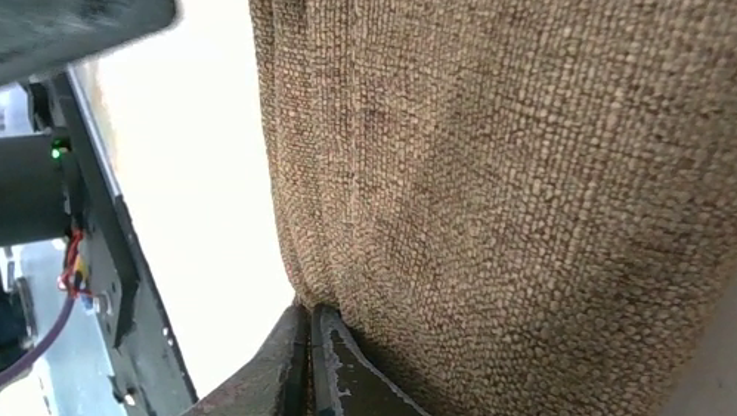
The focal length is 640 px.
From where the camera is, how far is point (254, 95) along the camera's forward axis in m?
0.177

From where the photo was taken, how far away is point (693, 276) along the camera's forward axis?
7.3cm

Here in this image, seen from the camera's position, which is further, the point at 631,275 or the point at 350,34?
the point at 350,34

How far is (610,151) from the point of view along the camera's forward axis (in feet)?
0.240

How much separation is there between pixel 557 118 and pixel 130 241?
0.280 meters

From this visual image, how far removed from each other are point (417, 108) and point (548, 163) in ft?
0.088

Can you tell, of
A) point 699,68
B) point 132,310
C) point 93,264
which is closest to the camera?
point 699,68

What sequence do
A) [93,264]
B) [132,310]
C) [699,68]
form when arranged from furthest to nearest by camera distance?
[93,264]
[132,310]
[699,68]

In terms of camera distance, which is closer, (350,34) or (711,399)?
(711,399)

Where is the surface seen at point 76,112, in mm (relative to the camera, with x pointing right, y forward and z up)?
(-171, 363, 56)

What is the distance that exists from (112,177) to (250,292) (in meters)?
0.167

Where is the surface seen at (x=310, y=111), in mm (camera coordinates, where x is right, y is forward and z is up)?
(-11, 124, 19)

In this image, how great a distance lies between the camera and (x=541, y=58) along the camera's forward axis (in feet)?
0.259

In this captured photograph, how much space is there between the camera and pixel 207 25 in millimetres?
198

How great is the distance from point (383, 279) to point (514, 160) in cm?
3.7

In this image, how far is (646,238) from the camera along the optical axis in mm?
73

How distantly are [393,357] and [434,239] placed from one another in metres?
0.025

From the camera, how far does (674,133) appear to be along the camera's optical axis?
0.224 ft

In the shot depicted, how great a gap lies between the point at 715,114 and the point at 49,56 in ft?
0.252

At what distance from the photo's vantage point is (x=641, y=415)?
0.084 metres

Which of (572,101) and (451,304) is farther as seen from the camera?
(451,304)

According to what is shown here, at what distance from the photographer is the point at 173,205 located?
0.835 feet

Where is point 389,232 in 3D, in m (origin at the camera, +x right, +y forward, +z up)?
(0.003, 0.110, -0.004)
